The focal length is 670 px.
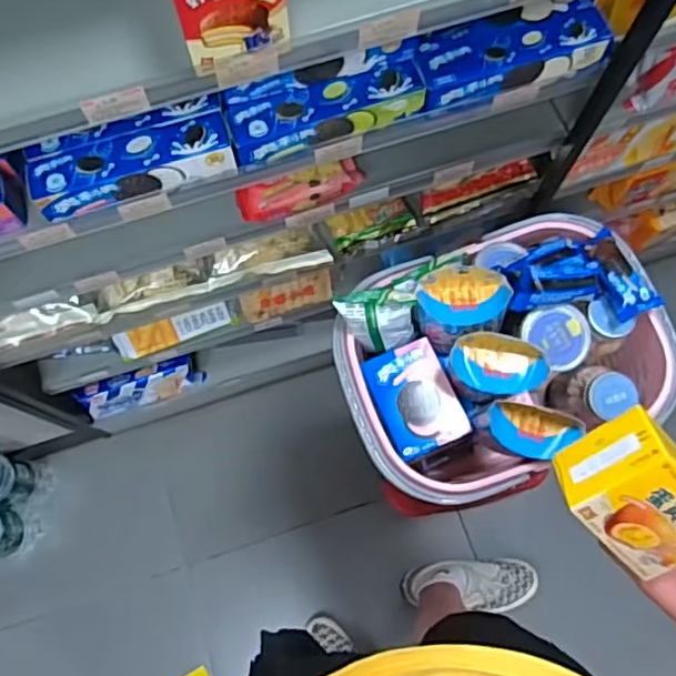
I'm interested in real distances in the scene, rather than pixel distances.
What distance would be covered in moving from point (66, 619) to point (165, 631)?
22.2cm

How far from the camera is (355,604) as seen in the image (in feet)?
4.973

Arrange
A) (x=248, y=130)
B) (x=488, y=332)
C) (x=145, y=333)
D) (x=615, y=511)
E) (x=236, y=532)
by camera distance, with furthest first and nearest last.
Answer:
(x=236, y=532), (x=145, y=333), (x=488, y=332), (x=248, y=130), (x=615, y=511)

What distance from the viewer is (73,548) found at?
1.514 metres

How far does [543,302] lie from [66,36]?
2.084 feet

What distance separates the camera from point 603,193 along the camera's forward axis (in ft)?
4.234

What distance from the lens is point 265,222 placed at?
869mm

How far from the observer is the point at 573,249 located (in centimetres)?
88.6

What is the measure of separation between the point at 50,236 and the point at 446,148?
50.4 cm

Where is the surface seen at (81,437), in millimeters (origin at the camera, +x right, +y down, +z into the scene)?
(-563, 218, 1455)

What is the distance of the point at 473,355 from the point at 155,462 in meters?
0.958

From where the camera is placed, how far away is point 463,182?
1035 mm

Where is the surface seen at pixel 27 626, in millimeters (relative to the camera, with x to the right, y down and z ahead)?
(-676, 626, 1457)

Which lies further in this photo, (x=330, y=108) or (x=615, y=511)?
(x=330, y=108)

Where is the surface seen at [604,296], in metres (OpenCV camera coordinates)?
(0.342, -0.054, 0.871)

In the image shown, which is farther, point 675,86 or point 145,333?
point 145,333

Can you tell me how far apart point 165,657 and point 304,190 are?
113.7 cm

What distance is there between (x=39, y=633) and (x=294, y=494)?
2.052 ft

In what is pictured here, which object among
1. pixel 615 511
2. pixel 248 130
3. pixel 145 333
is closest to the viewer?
pixel 615 511

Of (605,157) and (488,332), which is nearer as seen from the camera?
(488,332)

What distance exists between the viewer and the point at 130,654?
148.5 cm

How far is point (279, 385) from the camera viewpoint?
5.006ft

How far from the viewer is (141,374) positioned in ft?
4.462
